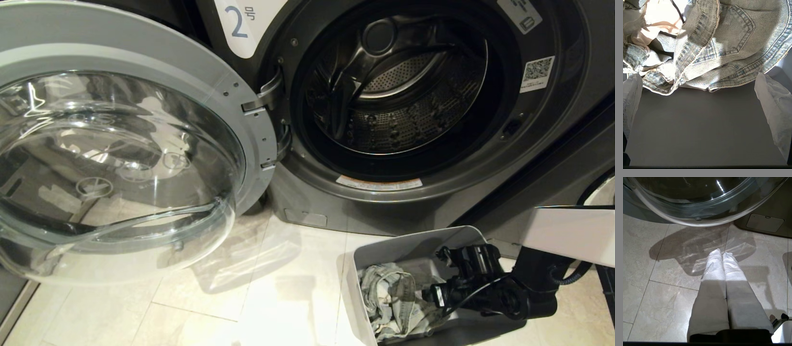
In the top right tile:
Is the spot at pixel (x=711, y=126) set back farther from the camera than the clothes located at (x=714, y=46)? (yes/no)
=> no
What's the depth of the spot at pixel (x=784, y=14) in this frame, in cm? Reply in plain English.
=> The distance between the lens and the spot at pixel (x=784, y=14) is 26 cm.
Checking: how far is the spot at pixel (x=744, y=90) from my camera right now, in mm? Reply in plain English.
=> The spot at pixel (x=744, y=90) lies at roughly 302 mm from the camera.
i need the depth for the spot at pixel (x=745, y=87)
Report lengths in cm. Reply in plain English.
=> The depth of the spot at pixel (x=745, y=87) is 31 cm.
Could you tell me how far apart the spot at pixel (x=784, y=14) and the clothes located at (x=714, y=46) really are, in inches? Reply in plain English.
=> Straight-line distance, the spot at pixel (x=784, y=14) to the clothes located at (x=714, y=46): 5 in.
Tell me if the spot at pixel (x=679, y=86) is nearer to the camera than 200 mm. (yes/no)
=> no
